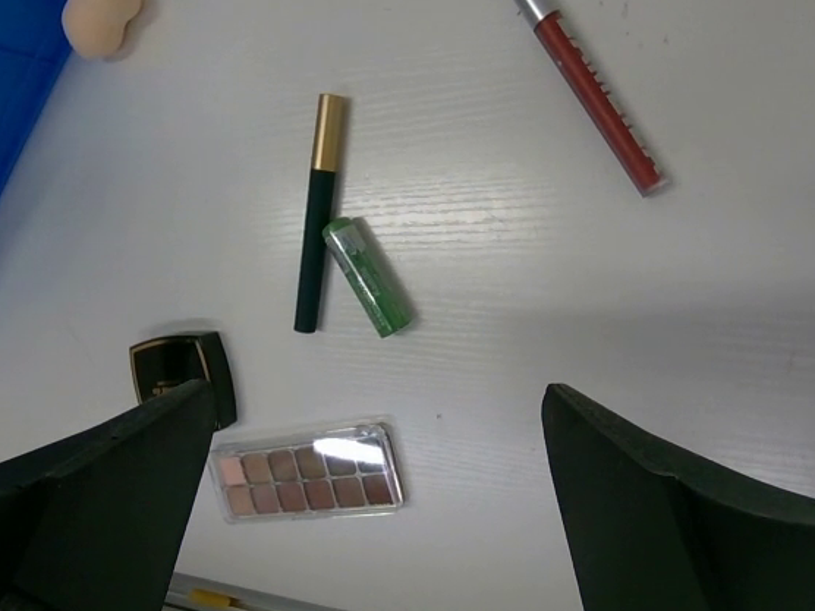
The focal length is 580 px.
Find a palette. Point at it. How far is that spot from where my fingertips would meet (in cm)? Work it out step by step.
Where the fingertips would meet: pixel (375, 395), depth ≈ 14.9 cm
Palette: pixel (332, 472), depth ≈ 34.6 cm
Forward = object depth - fingertip depth = 34.6 - 14.9 = 19.7 cm
Right of the fingertips ≈ -3.4 cm
Down from the fingertips ≈ 7.2 cm
Straight-line distance = sqrt(forward^2 + right^2 + down^2) = sqrt(19.7^2 + (-3.4)^2 + 7.2^2) = 21.2 cm
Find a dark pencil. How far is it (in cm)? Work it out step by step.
Pixel: (332, 109)
Edges: (306, 333), (333, 96)
Apparent span = sqrt((333 - 306)^2 + (333 - 96)^2) = 239 px
True span ≈ 13.0 cm
Depth = focal length * true span / apparent span = 580 * 13.0 / 239 = 31.5 cm
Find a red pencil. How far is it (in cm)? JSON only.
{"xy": [537, 6], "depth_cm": 25.7}
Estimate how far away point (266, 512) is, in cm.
37.0
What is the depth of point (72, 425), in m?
0.432
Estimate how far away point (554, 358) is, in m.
0.290
